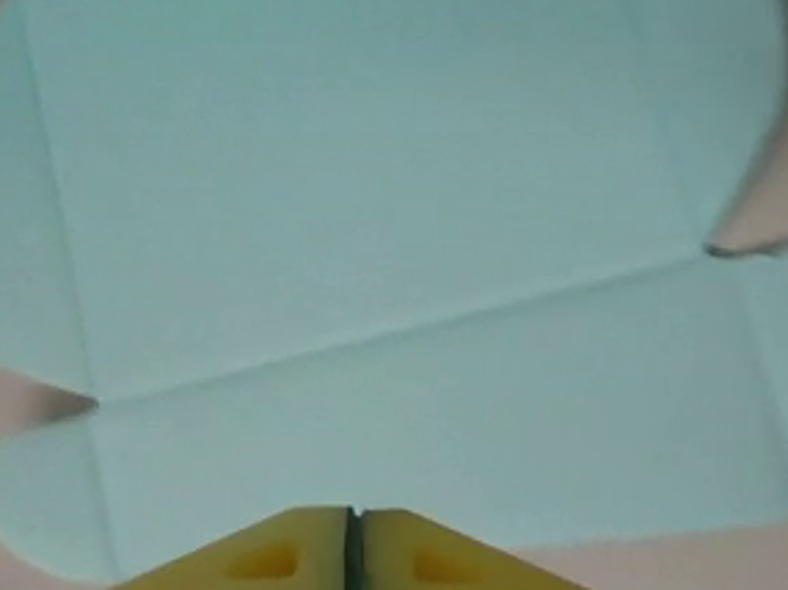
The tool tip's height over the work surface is 90 millimetres.
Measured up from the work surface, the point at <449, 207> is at 0 millimetres.
